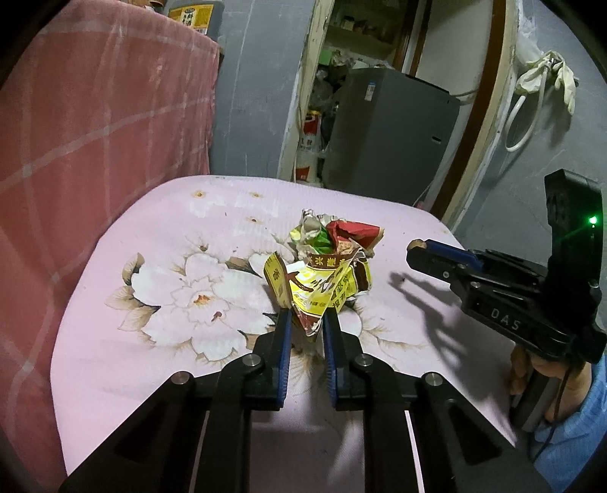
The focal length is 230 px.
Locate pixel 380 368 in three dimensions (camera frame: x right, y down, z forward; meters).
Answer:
(0.026, 0.039, 0.070)

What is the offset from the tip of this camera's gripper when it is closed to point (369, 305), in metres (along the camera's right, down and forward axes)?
(0.048, 0.002, 0.035)

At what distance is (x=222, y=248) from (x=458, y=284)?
18.5 cm

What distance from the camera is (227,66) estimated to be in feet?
1.42

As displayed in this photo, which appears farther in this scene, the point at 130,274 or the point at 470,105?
the point at 470,105

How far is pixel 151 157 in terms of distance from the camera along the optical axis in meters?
0.26

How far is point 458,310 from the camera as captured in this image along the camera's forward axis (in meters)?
0.18

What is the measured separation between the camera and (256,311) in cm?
14.8

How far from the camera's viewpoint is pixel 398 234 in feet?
0.89

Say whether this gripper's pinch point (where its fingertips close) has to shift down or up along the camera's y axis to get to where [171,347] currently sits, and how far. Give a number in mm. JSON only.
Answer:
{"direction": "down", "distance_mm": 19}

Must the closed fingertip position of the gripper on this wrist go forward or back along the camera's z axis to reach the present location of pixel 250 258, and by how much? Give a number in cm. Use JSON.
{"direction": "forward", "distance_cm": 6.2}

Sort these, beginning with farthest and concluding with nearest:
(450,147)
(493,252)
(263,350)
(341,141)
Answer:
(341,141)
(450,147)
(493,252)
(263,350)

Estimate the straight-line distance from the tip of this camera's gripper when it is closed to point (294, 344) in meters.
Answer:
0.02

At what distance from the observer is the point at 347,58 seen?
127.4 centimetres

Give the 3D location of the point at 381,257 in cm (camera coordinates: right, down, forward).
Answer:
(7.9, 0.2, 23.2)

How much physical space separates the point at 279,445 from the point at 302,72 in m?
0.70

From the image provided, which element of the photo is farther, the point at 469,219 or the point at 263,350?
the point at 469,219

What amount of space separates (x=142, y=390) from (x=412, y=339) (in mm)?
176

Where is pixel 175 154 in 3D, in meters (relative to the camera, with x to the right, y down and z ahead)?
(-0.223, -0.174, 0.331)

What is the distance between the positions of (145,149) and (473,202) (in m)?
1.07

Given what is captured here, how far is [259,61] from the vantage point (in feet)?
1.44

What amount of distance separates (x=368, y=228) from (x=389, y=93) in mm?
988

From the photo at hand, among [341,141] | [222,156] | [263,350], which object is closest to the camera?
[263,350]

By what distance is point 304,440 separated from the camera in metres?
0.09

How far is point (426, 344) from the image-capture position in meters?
0.15

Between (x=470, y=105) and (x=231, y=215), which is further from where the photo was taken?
(x=470, y=105)

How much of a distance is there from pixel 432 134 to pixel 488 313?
121.0cm
